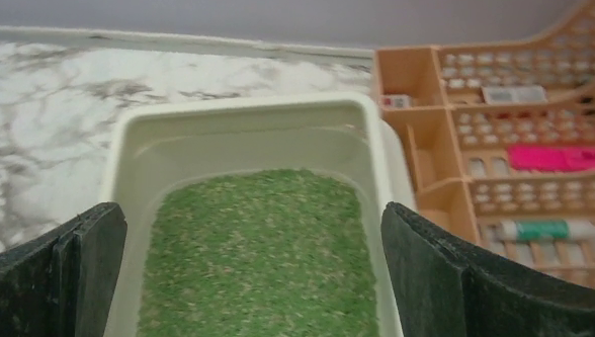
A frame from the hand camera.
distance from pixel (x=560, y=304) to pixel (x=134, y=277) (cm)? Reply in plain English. Roughly 43.2 cm in a straight line.
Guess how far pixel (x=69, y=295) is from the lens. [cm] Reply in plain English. Its depth is about 10.5 cm.
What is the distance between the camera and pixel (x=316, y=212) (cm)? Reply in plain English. Estimated at 47.7 cm.
